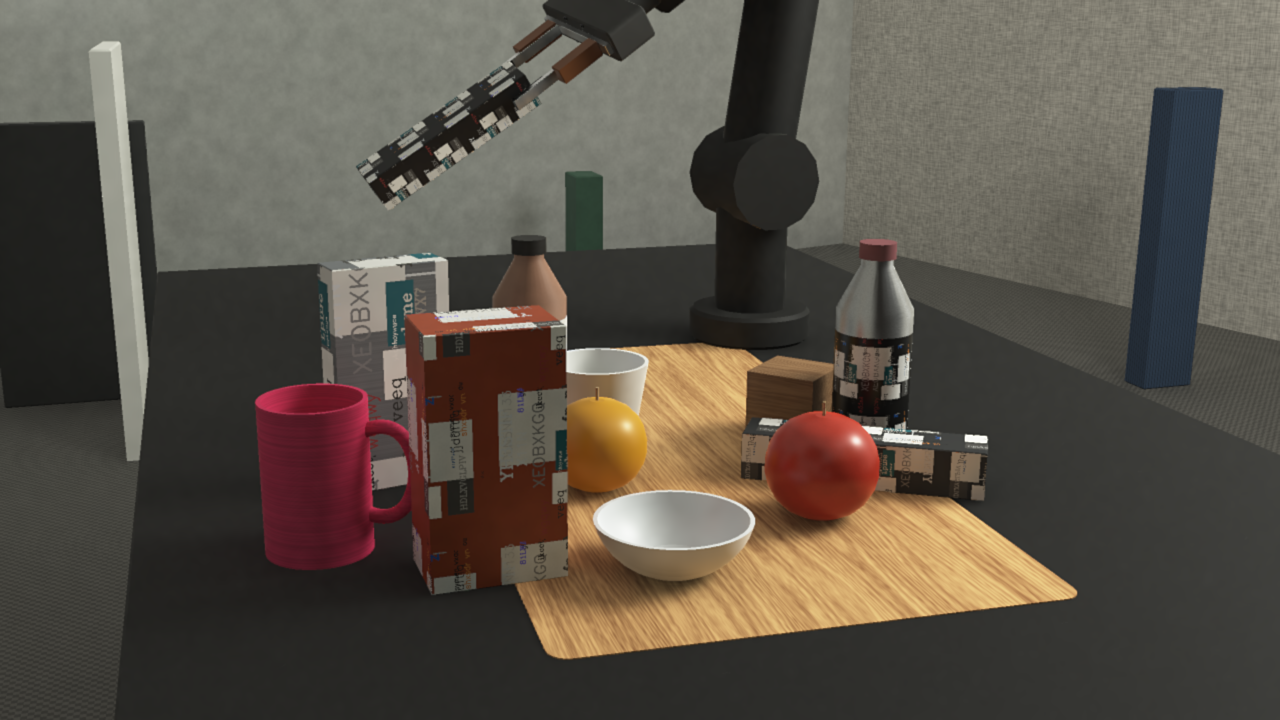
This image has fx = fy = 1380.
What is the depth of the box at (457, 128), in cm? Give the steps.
True size: about 18.6 cm
Edge pixels: (372, 188), (527, 79)
Size in the image = sqrt((527 - 372)^2 + (188 - 79)^2) = 189 px
Distance = focal length * true size / size in the image = 1380 * 18.6 / 189 = 135.8 cm
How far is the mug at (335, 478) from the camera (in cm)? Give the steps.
True size: about 12.7 cm
Edge pixels: (329, 384), (341, 565)
Size in the image = sqrt((341 - 329)^2 + (565 - 384)^2) = 181 px
Distance = focal length * true size / size in the image = 1380 * 12.7 / 181 = 96.8 cm
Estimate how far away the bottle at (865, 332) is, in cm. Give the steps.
True size: about 6.1 cm
Edge pixels: (835, 331), (912, 335)
Size in the image = sqrt((912 - 835)^2 + (335 - 331)^2) = 77 px
Distance = focal length * true size / size in the image = 1380 * 6.1 / 77 = 109.3 cm
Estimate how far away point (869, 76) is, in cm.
567.7
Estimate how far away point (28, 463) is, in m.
3.121
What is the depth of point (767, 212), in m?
1.465
